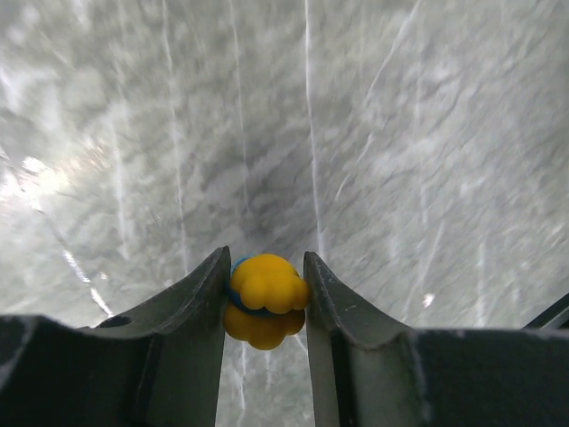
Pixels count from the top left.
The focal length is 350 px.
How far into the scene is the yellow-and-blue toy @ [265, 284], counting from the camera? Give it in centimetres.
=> 12.0 cm.
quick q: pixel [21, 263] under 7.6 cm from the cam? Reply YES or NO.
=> NO.
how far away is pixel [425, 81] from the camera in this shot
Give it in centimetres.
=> 22.3 cm from the camera.
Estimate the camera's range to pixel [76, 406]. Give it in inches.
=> The camera is 1.8 in from pixel [76, 406].
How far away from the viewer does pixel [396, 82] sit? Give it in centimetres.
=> It's 21.7 cm away.
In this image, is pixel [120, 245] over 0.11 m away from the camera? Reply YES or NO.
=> YES.
